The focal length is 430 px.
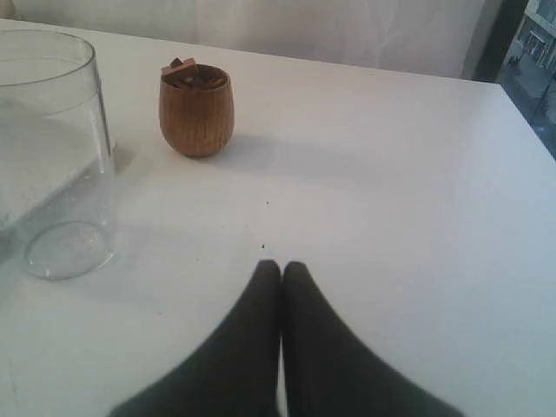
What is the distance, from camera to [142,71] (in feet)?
2.085

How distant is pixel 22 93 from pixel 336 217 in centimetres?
26.7

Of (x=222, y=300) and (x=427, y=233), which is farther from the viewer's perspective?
(x=427, y=233)

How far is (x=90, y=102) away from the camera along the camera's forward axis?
0.851ft

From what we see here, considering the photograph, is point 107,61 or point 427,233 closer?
point 427,233

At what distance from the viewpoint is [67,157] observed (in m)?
0.261

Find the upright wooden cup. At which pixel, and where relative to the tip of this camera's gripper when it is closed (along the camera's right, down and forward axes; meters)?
[197, 116], offset (-0.076, -0.103, 0.285)

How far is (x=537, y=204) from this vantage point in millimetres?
446

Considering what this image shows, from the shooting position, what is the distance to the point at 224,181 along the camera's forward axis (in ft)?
1.414

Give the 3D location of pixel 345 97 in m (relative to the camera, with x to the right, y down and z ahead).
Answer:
(0.100, -0.135, 0.625)

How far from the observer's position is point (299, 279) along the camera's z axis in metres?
0.106

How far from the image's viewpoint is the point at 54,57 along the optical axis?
283mm

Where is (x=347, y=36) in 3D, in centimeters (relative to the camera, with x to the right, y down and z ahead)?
(12.3, -26.6, 74.3)

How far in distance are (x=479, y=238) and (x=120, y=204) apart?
1.073 ft

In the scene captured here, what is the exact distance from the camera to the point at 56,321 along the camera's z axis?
0.286 meters

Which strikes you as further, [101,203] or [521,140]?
[521,140]

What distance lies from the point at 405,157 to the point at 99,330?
36.7 cm

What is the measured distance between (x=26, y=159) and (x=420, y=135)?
1.471 feet
